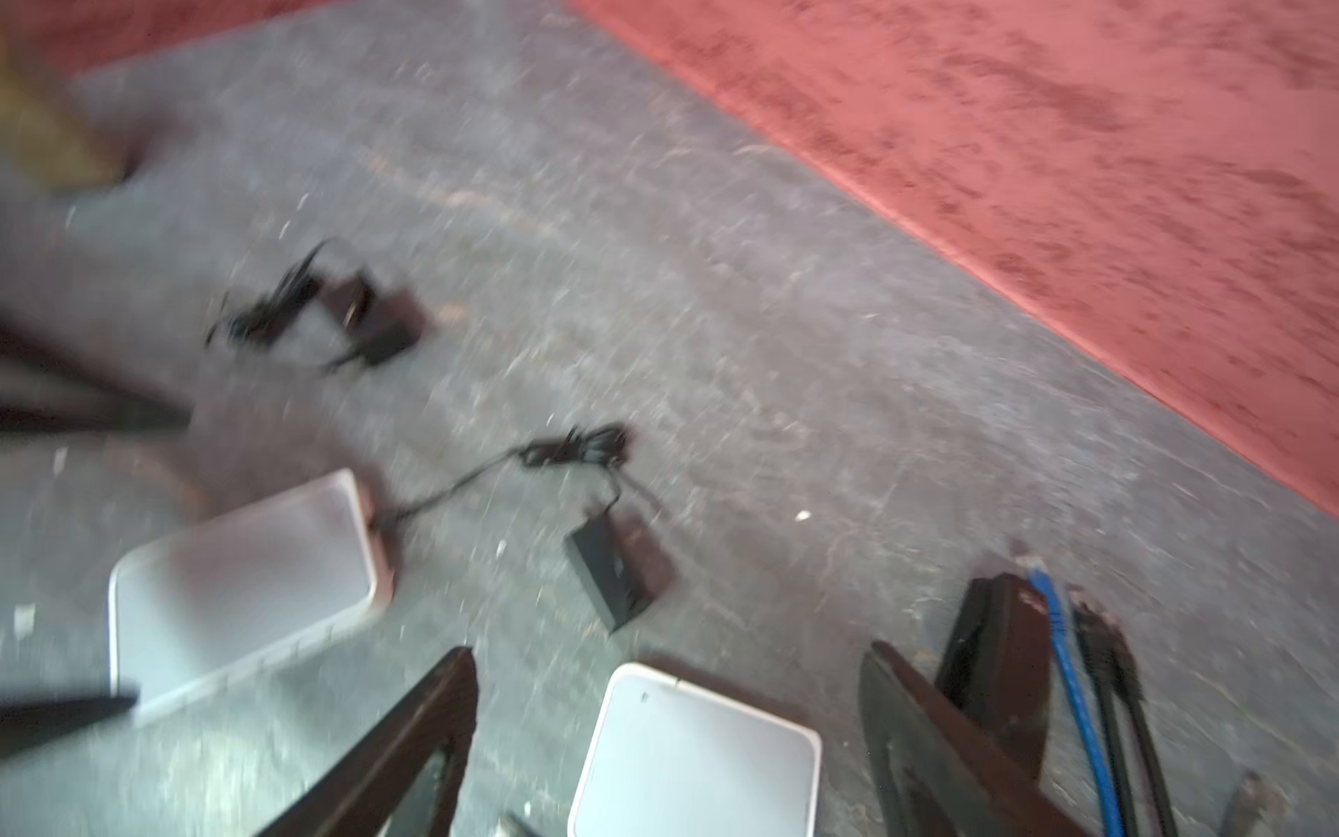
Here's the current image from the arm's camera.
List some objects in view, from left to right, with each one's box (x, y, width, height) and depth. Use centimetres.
- white router box: [108, 469, 285, 252], 21.6 cm
- black cable: [205, 238, 156, 136], 29.6 cm
- black power adapter: [206, 239, 224, 133], 29.0 cm
- black cable: [371, 423, 259, 106], 28.5 cm
- black power adapter: [565, 512, 86, 120], 23.6 cm
- white router box: [567, 663, 255, 174], 21.1 cm
- blue ethernet cable: [1028, 559, 96, 278], 24.1 cm
- black cable: [1070, 587, 67, 250], 27.3 cm
- black cable: [1103, 616, 75, 221], 26.0 cm

